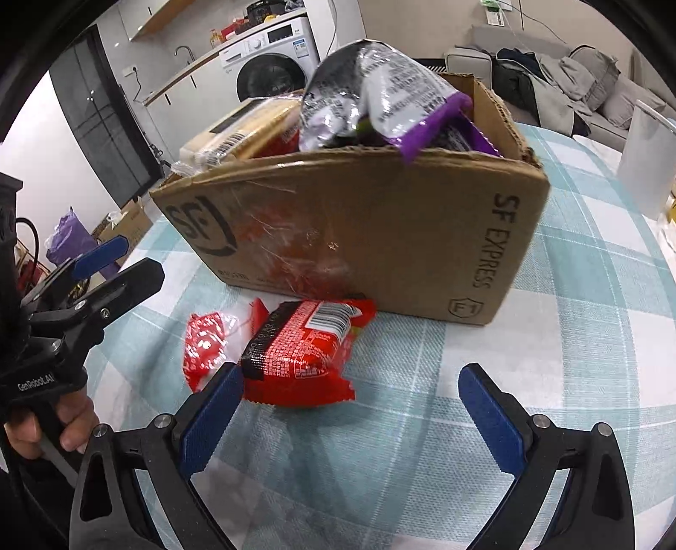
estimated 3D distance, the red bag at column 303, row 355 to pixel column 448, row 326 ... 8.6 cm
